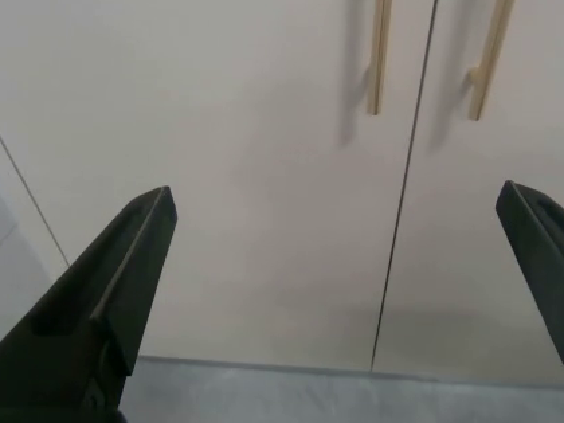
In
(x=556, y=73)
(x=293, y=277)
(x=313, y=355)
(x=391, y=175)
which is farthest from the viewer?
(x=313, y=355)

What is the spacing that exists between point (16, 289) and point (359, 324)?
1.434 feet

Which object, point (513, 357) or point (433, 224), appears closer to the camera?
point (433, 224)

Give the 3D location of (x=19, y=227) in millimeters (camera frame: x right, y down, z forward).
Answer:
(-312, 19, 532)

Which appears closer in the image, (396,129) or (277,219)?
(396,129)

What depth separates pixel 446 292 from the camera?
538 mm

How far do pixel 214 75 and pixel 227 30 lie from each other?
4.1 centimetres

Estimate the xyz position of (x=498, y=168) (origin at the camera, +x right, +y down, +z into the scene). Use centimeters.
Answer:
(20.6, -4.1, 40.4)

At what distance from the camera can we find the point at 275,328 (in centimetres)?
62.7

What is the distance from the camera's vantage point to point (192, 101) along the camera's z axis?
15.20 inches

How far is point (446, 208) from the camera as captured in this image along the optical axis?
1.457 ft

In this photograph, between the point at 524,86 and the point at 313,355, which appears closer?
the point at 524,86

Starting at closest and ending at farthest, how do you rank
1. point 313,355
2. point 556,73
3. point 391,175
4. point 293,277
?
point 556,73, point 391,175, point 293,277, point 313,355

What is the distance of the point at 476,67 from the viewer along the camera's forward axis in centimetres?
34.0

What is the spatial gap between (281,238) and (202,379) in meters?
0.462

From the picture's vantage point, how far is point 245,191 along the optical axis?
0.452 metres

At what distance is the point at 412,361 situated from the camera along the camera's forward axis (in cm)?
66.6

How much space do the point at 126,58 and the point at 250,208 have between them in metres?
0.185

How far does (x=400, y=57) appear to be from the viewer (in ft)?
1.117

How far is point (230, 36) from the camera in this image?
0.343 meters

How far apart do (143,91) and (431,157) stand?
0.266 meters

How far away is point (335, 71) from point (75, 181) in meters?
0.289

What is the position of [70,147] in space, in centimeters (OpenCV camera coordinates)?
(-20.4, -6.2, 43.1)
